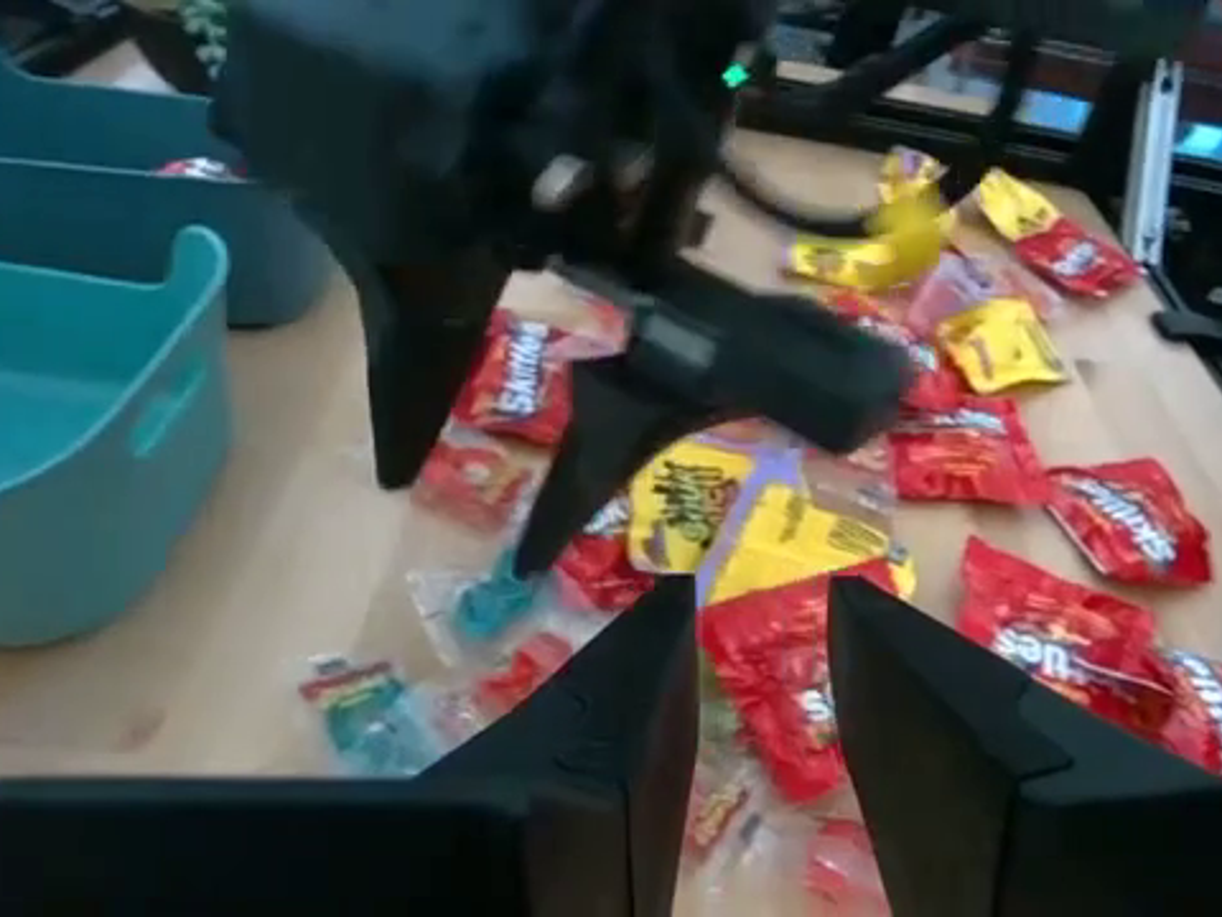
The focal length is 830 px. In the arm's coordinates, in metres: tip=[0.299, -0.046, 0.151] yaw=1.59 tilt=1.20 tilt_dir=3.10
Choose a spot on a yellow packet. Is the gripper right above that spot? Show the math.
Yellow packet: at (996, 342)
Where the gripper would land: below the image
Error right in the image: about 0.171 m
Error up in the image: about 0.307 m
Image right, in the arm's axes = (cos(yaw), sin(yaw)) = (cos(1.59), sin(1.59)) = (-0.019, 1.000)
Image up, in the arm's axes = (-sin(yaw), cos(yaw)) = (-1.000, -0.019)
Move = error right * image right + error up * image up = 0.171 * (-0.019, 1.000) + 0.307 * (-1.000, -0.019) = (-0.310, 0.165) m
Target = tip + move = (0.299, -0.046) + (-0.310, 0.165) = (-0.011, 0.119) m
Distance to move = sqrt((-0.310)^2 + 0.165^2) = 0.351 m
Lined up (within 0.02 m)? 0.351 >= 0.02, so no
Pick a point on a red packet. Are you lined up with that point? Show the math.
Red packet: at (1129, 520)
Where the gripper would land: below the image
Error right in the image: about 0.203 m
Error up in the image: about 0.186 m
Image right, in the arm's axes = (cos(yaw), sin(yaw)) = (cos(1.59), sin(1.59)) = (-0.019, 1.000)
Image up, in the arm's axes = (-sin(yaw), cos(yaw)) = (-1.000, -0.019)
Move = error right * image right + error up * image up = 0.203 * (-0.019, 1.000) + 0.186 * (-1.000, -0.019) = (-0.190, 0.199) m
Target = tip + move = (0.299, -0.046) + (-0.190, 0.199) = (0.109, 0.153) m
Distance to move = sqrt((-0.190)^2 + 0.199^2) = 0.275 m
Lined up (within 0.02 m)? 0.275 >= 0.02, so no
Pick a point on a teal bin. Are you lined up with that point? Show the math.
Teal bin: at (52, 370)
Where the gripper would land: below the image
Error right in the image: about -0.244 m
Error up in the image: about 0.191 m
Image right, in the arm's axes = (cos(yaw), sin(yaw)) = (cos(1.59), sin(1.59)) = (-0.019, 1.000)
Image up, in the arm's axes = (-sin(yaw), cos(yaw)) = (-1.000, -0.019)
Move = error right * image right + error up * image up = -0.244 * (-0.019, 1.000) + 0.191 * (-1.000, -0.019) = (-0.186, -0.248) m
Target = tip + move = (0.299, -0.046) + (-0.186, -0.248) = (0.113, -0.294) m
Distance to move = sqrt((-0.186)^2 + (-0.248)^2) = 0.310 m
Lined up (within 0.02 m)? 0.310 >= 0.02, so no
